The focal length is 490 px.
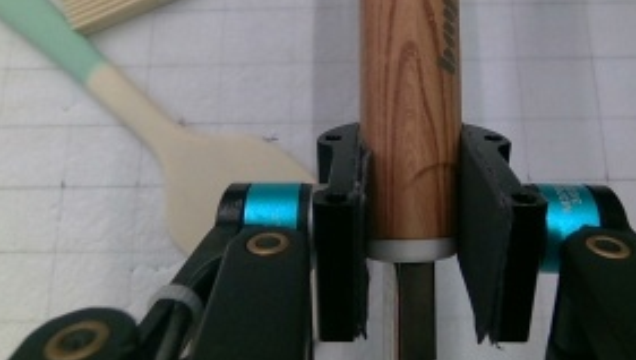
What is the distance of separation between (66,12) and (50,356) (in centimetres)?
13.5

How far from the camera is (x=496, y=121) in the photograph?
147mm

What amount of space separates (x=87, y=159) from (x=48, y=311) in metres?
0.045

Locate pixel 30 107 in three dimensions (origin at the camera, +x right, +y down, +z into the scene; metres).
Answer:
(-0.092, -0.024, 0.164)

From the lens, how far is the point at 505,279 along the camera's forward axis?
0.071m

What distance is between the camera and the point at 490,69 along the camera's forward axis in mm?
150

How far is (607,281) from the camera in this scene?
60 millimetres

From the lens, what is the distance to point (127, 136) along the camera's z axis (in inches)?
6.26

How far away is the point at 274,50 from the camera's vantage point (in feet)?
0.519

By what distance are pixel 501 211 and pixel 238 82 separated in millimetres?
108

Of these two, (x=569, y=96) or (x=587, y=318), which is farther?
(x=569, y=96)

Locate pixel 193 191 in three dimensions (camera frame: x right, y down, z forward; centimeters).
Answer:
(-3.7, 0.3, 15.2)

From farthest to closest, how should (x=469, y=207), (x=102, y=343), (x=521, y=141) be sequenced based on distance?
(x=521, y=141) > (x=469, y=207) > (x=102, y=343)

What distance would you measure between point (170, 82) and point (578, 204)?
12.9cm

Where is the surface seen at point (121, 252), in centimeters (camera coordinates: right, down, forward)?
(-5.8, 2.1, 15.3)

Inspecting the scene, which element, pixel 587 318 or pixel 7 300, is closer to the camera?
pixel 587 318

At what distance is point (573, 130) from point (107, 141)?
0.476 ft

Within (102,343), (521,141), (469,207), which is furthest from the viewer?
(521,141)

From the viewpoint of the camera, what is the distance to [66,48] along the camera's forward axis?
0.527 ft

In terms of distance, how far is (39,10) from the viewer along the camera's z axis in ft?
0.535

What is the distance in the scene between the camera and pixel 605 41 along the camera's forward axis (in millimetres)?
147

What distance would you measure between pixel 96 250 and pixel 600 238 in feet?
0.451

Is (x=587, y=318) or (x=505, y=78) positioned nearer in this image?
(x=587, y=318)
